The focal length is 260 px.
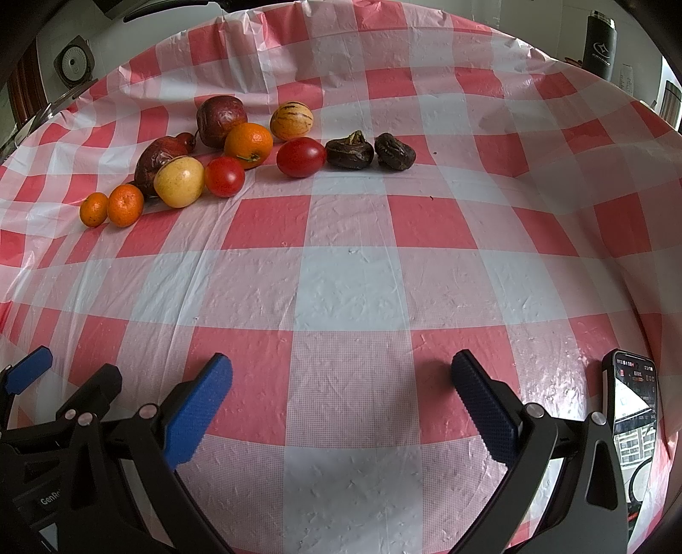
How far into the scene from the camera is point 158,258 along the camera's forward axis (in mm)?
157

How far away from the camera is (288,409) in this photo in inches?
4.05

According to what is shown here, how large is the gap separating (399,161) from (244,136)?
13.6cm

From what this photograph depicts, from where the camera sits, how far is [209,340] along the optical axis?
121 millimetres

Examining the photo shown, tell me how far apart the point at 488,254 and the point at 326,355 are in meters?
0.12

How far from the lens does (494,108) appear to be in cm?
21.8

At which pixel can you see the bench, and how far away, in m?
[350, 290], 0.139 m

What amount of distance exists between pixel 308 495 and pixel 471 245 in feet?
0.56

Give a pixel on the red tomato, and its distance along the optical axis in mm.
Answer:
(300,157), 186 mm

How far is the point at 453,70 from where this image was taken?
0.732ft

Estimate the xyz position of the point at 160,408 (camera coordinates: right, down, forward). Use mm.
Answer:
(-61, 42, 65)

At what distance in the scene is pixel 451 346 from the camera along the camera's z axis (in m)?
0.12

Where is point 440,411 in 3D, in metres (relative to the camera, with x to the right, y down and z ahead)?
(0.043, 0.057, 0.100)

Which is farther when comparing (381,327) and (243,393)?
(381,327)

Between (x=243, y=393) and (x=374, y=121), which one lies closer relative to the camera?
(x=243, y=393)

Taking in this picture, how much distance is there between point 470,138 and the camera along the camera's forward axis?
0.765 feet

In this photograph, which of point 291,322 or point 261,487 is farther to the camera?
point 291,322

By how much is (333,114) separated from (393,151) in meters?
0.12

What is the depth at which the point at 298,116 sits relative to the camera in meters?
0.22
